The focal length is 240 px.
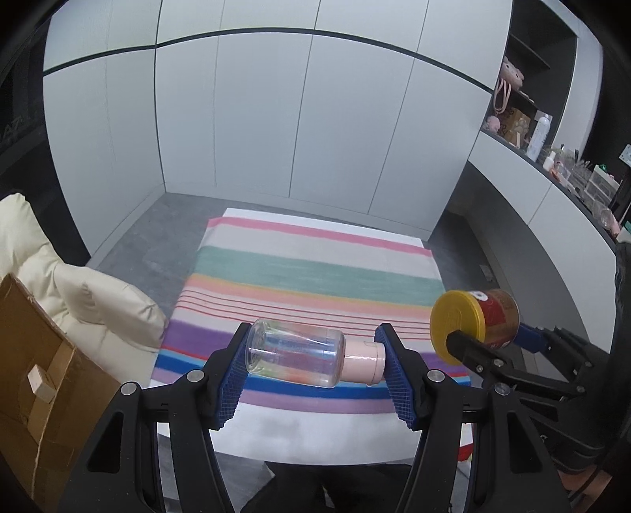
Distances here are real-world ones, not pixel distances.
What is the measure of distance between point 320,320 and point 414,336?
0.185m

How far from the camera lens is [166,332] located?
0.344 m

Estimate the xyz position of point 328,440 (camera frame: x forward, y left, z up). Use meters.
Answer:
(0.280, -0.021, -0.246)

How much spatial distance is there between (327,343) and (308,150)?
4.042 ft

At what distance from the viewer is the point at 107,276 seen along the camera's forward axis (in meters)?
0.313

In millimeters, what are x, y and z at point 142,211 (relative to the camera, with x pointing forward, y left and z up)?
(1223, 1083, 350)

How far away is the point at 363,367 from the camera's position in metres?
0.092

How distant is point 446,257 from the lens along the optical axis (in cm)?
138.0

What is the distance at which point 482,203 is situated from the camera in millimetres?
1606

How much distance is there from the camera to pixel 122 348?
0.342 m

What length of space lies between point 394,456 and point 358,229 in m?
0.525

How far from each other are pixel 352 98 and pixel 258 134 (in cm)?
51.7

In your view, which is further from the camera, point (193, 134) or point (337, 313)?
point (193, 134)

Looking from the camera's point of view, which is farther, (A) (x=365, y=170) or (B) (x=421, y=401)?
(A) (x=365, y=170)

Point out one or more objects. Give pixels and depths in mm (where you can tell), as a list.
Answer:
- pink cap (363, 362): 93 mm
- cardboard box (36, 379)
- can (479, 324): 130 mm
- striped mat (308, 272): 495 mm
- cream padded jacket (79, 292)

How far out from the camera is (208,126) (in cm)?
108.6

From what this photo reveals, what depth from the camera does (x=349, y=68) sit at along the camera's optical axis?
0.820 metres

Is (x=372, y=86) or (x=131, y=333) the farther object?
(x=372, y=86)
